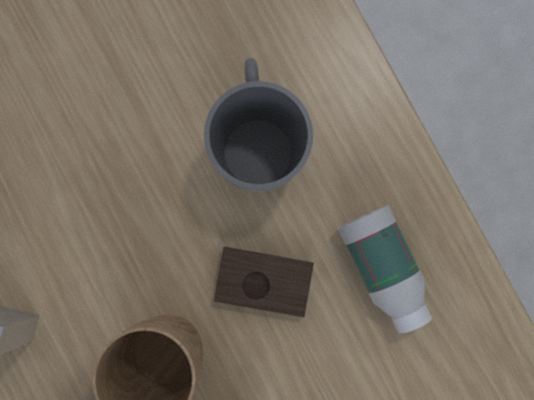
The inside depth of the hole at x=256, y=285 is 0.009 metres.
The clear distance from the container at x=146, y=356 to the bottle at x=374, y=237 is 0.141 metres.
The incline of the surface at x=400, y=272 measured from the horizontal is 11°.
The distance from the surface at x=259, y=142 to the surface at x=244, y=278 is 0.119 metres.
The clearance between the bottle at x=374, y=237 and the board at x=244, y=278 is 0.030 metres.
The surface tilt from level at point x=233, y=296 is 0°.
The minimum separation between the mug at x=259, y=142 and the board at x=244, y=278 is 0.050 metres.
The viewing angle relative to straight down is 4°.
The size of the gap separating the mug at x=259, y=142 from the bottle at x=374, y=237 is 0.058 metres.
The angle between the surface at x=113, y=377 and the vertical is 1°.
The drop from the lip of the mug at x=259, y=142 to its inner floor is 0.095 metres.
